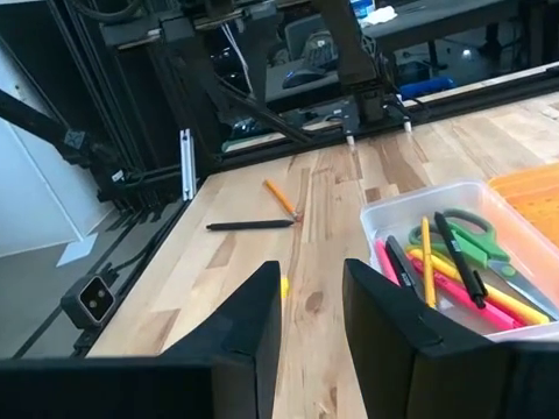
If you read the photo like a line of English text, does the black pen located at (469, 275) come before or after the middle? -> After
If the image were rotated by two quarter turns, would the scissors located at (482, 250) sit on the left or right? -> Left
